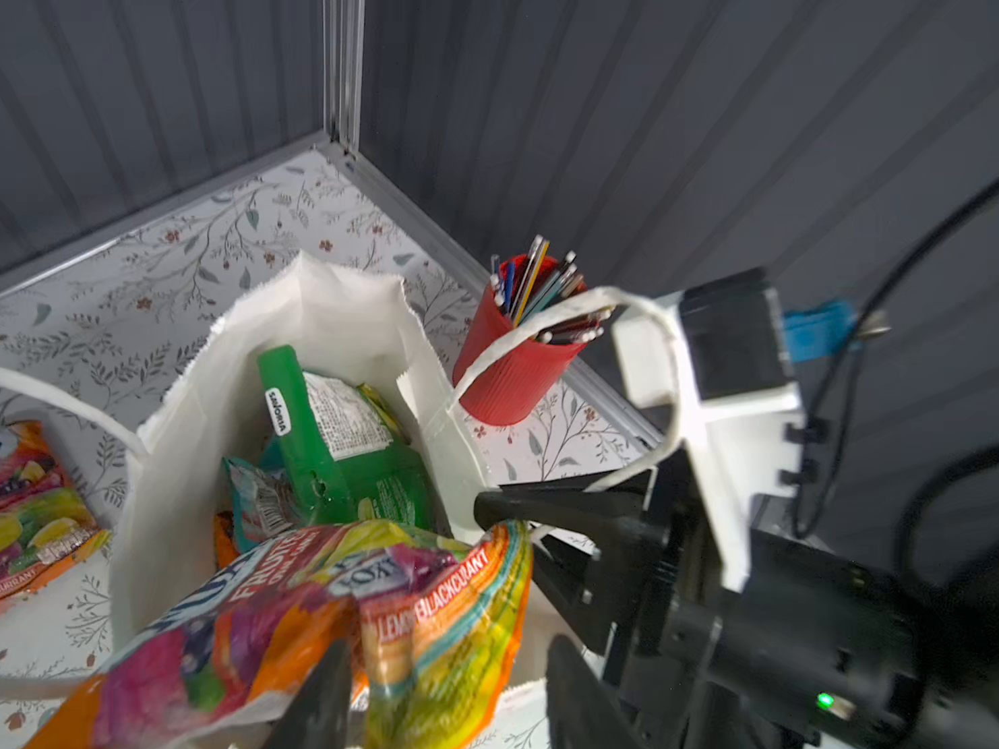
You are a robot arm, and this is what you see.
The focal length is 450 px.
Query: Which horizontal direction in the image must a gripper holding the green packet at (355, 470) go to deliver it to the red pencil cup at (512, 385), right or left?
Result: right
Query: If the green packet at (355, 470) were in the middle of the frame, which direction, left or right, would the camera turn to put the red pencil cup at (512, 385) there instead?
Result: right
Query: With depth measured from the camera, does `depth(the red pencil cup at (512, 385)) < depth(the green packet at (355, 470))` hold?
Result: no
